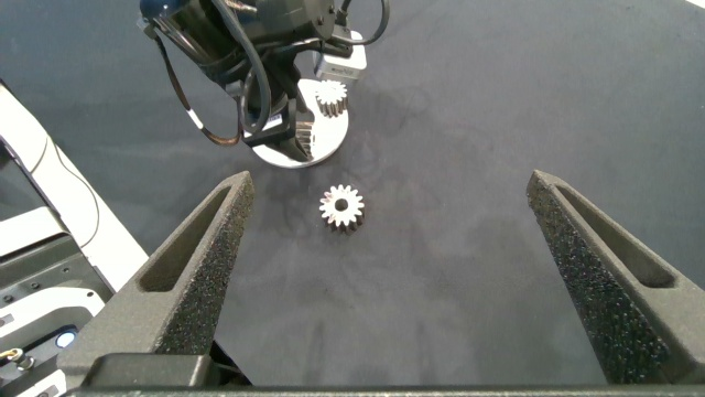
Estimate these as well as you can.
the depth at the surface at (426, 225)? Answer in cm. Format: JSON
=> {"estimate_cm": 42}
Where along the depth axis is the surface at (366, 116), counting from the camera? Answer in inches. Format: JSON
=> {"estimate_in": 19}
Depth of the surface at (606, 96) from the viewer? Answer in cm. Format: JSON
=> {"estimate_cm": 47}
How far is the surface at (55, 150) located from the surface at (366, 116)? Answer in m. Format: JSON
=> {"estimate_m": 0.43}
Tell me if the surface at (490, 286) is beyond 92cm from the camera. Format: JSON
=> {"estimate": false}
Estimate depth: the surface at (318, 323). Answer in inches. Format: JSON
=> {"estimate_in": 15}
